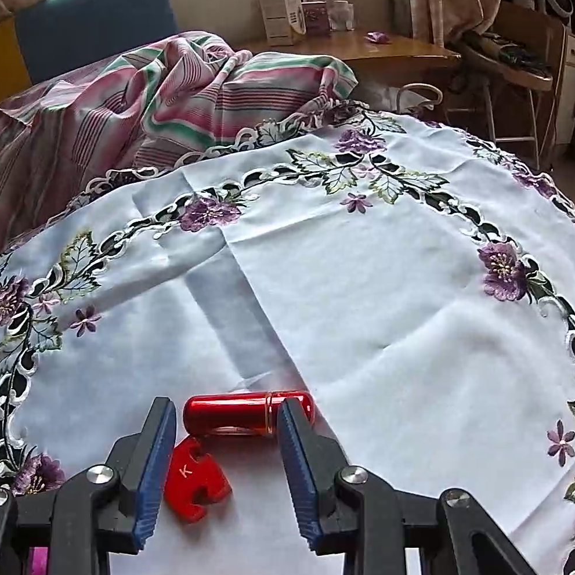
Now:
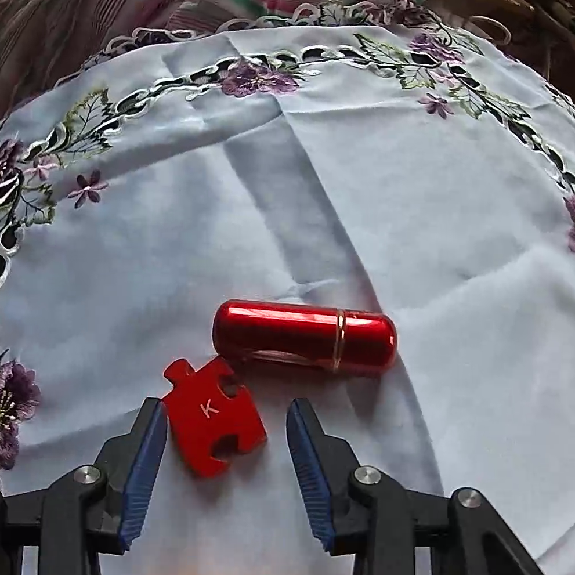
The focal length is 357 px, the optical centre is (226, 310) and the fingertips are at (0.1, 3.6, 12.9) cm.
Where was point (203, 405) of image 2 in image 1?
[180, 469]
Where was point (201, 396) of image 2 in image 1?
[178, 463]
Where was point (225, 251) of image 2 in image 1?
[191, 362]
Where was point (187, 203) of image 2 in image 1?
[160, 327]
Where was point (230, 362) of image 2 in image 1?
[197, 439]
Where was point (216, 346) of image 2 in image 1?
[186, 429]
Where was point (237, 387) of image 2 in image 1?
[204, 455]
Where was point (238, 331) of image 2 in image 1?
[200, 416]
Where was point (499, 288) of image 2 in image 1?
[412, 349]
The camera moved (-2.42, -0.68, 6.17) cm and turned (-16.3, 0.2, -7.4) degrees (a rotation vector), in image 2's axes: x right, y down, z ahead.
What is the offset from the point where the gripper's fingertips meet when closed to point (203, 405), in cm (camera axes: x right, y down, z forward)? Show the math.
In image 1: (180, 469)
Lens distortion: too large to triangulate
Depth ≈ 13.2 cm
Right of the camera = (x - centre x) · depth / focal length = (203 - 226) · 13.2 / 357 = -0.9 cm
Down from the camera = (y - centre y) · depth / focal length = (405 - 310) · 13.2 / 357 = 3.5 cm
From the fingertips = (right, down, depth) - fingertips = (-0.9, 3.5, 13.2) - (0.1, 3.6, 12.9) = (-1.0, -0.1, 0.3) cm
Would the fingertips close on that exact spot? yes
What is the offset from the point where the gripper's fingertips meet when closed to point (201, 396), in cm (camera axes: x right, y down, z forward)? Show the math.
In image 1: (178, 463)
Lens distortion: too large to triangulate
Depth ≈ 13.4 cm
Right of the camera = (x - centre x) · depth / focal length = (201 - 226) · 13.4 / 357 = -0.9 cm
Down from the camera = (y - centre y) · depth / focal length = (396 - 310) · 13.4 / 357 = 3.2 cm
From the fingertips = (right, down, depth) - fingertips = (-0.9, 3.2, 13.4) - (0.1, 3.6, 12.9) = (-1.0, -0.4, 0.5) cm
Would the fingertips close on that exact spot? maybe
